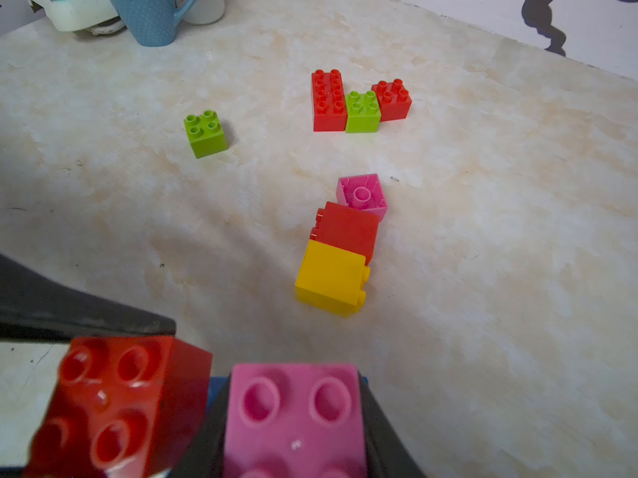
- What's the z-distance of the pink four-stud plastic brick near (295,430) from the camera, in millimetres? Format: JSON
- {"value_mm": 65}
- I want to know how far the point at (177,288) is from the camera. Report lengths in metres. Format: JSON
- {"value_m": 0.189}
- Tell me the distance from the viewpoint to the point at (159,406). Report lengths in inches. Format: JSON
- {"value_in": 2.7}
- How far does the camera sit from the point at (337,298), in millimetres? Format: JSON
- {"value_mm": 165}
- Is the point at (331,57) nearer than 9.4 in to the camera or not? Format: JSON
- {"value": false}
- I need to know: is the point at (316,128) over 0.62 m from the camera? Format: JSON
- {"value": false}
